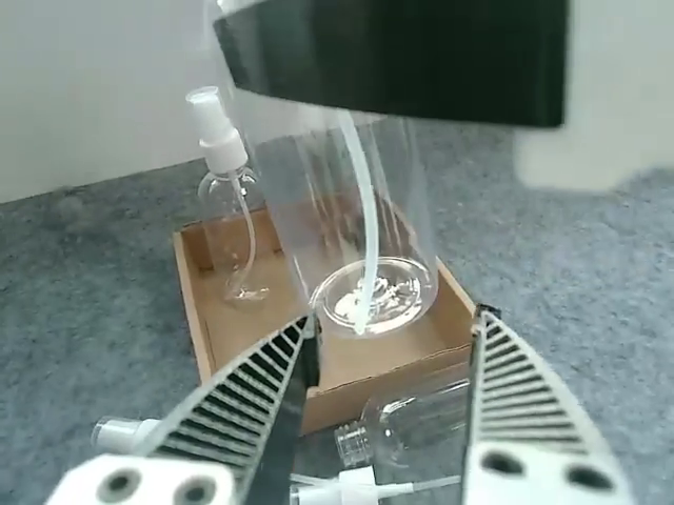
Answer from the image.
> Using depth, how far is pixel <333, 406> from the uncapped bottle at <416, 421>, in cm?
~5.1 centimeters
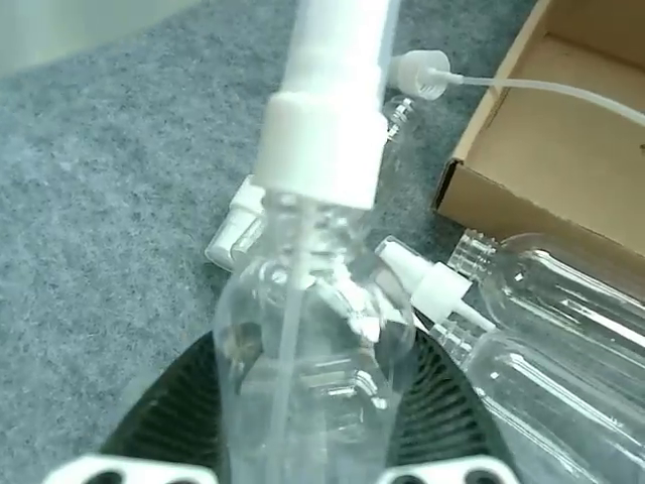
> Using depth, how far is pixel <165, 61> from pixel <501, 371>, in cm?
~23.9 centimeters
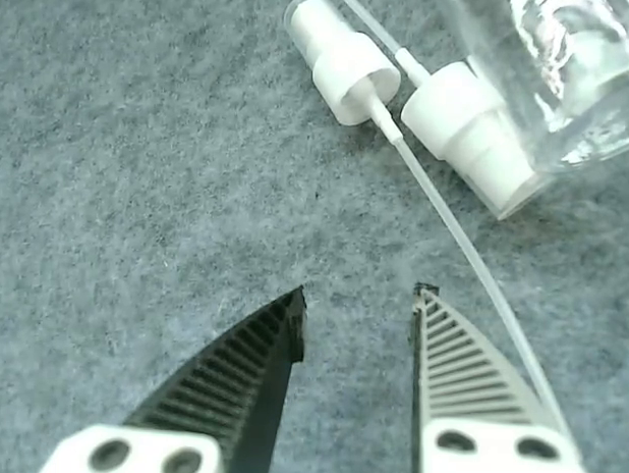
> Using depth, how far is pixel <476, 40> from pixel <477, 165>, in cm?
~4.5 centimeters
